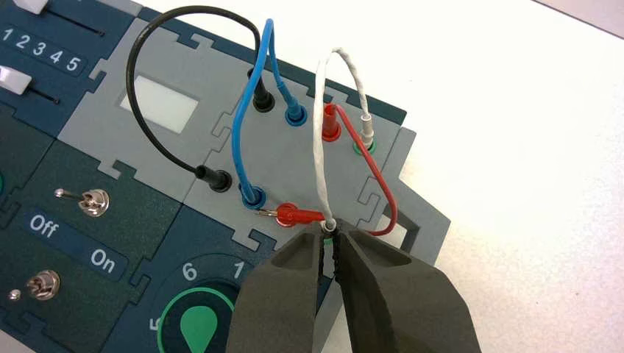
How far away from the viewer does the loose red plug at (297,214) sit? 0.174m
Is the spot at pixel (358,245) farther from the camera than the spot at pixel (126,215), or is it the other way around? the spot at pixel (126,215)
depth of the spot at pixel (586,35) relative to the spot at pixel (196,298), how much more 0.132m
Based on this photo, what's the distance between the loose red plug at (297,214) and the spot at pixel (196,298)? 0.067m
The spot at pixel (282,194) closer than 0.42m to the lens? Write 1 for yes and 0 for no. 1
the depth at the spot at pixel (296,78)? 0.204m
